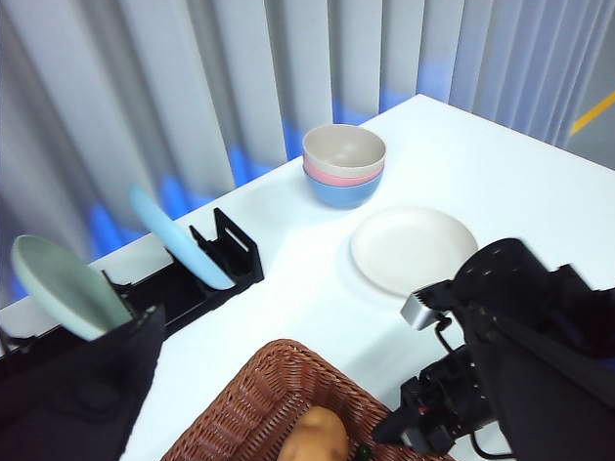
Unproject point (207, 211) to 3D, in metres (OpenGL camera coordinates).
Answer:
(-0.191, 0.037, -0.853)

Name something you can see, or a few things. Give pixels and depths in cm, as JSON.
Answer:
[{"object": "basket", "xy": [261, 406], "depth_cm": 51.0}]

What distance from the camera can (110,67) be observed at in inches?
26.10

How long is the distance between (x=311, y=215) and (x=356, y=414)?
0.422 m

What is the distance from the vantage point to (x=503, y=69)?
1253mm

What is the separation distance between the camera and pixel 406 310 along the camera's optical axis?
39.6cm

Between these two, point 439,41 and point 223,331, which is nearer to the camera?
point 223,331

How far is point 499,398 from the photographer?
0.112m

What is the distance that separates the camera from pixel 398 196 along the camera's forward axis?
846 millimetres

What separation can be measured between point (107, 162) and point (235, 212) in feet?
0.765

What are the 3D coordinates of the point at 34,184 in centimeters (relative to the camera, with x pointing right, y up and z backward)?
(-39.1, 6.7, -64.9)

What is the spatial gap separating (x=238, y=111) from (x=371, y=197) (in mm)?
307

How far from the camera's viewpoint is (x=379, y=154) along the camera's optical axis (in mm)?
813

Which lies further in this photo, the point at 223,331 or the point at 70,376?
the point at 223,331

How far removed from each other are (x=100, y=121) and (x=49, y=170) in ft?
0.344

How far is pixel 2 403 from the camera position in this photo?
0.257 ft

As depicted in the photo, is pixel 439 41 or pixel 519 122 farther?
pixel 519 122

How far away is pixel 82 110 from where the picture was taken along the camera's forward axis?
2.159ft
